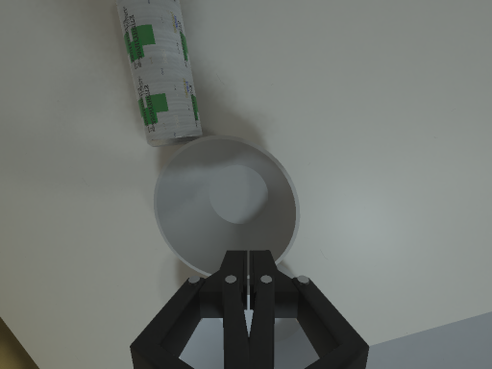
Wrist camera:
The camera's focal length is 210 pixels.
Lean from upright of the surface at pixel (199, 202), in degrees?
28

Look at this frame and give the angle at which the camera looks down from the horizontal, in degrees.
74

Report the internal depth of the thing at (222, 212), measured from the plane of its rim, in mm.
57

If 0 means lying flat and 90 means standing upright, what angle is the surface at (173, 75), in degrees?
47

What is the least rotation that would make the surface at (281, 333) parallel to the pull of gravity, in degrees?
90

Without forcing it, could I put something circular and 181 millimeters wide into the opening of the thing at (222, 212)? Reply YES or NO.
NO

